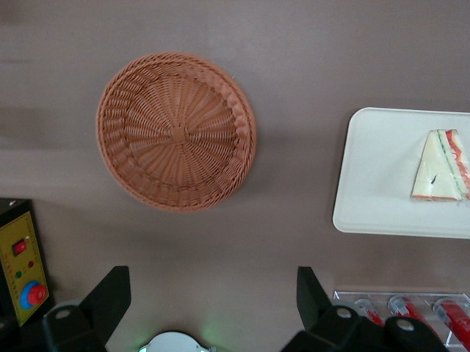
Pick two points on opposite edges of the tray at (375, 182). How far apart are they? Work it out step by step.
Real size ~ 26.8 cm
Edges: (400, 235), (406, 110)
Size in pixels = sqrt((406 - 400)**2 + (235 - 110)**2) = 125 px
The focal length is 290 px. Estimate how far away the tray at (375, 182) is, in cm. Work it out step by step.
Depth = focal length * real size / size in pixels = 290 * 26.8 / 125 = 62.2 cm
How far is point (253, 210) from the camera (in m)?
0.618
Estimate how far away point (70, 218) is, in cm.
64.2
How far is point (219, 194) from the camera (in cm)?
55.7
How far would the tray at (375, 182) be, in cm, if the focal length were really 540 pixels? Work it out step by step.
Depth = focal length * real size / size in pixels = 540 * 26.8 / 125 = 115.8 cm
